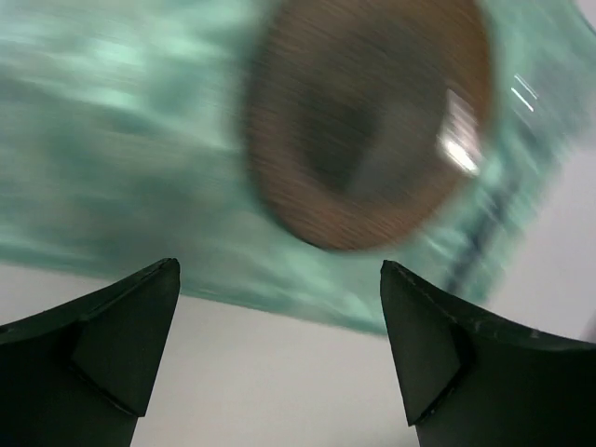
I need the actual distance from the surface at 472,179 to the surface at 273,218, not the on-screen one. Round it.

22 centimetres

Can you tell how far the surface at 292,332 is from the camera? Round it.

37 centimetres

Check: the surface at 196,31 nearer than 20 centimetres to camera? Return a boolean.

False

